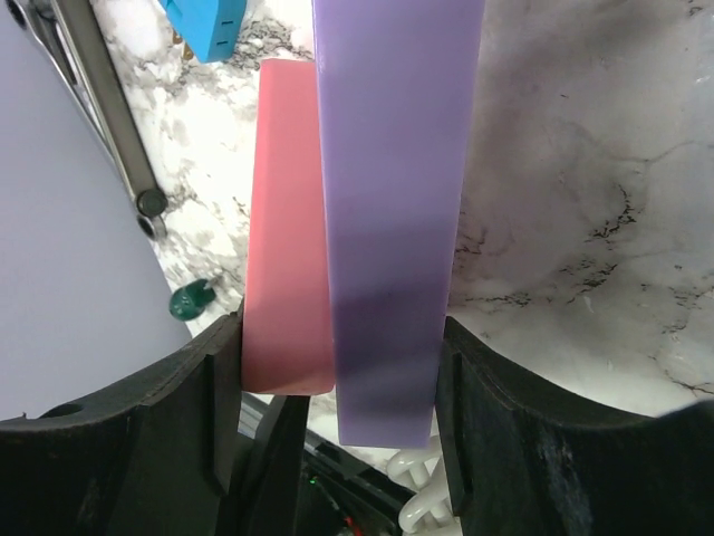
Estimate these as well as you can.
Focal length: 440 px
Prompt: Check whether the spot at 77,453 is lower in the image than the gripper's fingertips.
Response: Yes.

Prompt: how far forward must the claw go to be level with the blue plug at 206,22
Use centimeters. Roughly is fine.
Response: In the pointing direction, the distance still to close between the jaws and the blue plug at 206,22 is 15 centimeters.

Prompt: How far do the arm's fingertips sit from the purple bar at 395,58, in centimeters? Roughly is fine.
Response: Straight-line range from the fingertips to the purple bar at 395,58: 9 centimeters.

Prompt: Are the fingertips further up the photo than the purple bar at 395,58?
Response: No.

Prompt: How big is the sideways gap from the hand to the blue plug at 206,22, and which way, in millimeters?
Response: The left/right gap between the gripper fingers and the blue plug at 206,22 measures 69 millimeters to the left.

